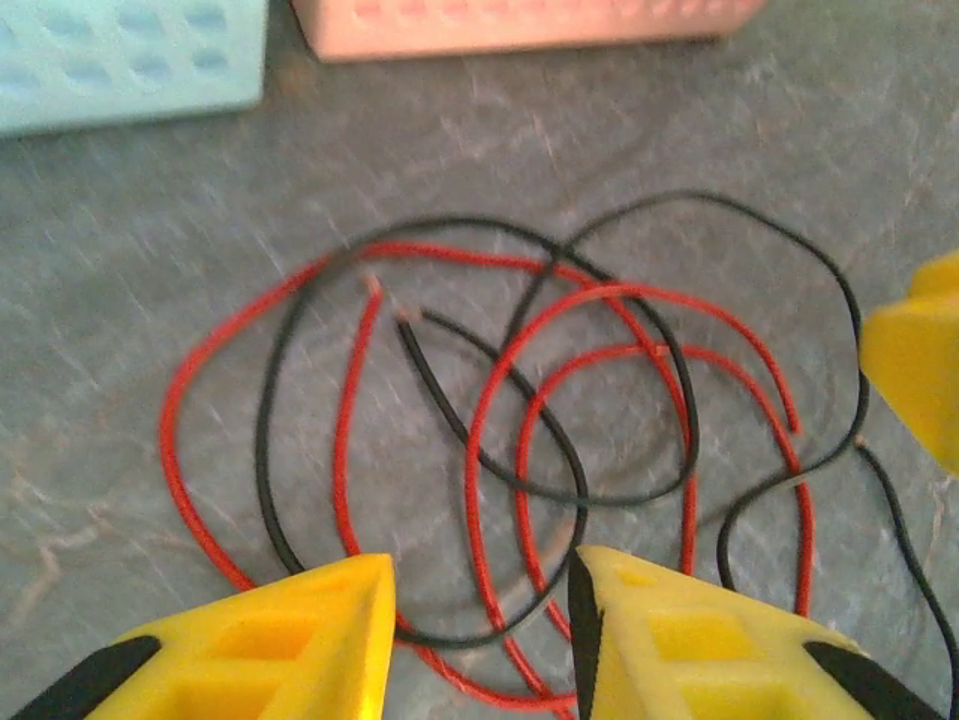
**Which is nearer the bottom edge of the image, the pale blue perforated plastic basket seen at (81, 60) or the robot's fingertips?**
the robot's fingertips

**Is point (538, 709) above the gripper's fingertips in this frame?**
nope

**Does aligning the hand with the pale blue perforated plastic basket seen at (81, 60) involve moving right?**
nope

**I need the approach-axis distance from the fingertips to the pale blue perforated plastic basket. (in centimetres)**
8.6

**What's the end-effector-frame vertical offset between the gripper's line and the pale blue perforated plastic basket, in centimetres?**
up by 7.6

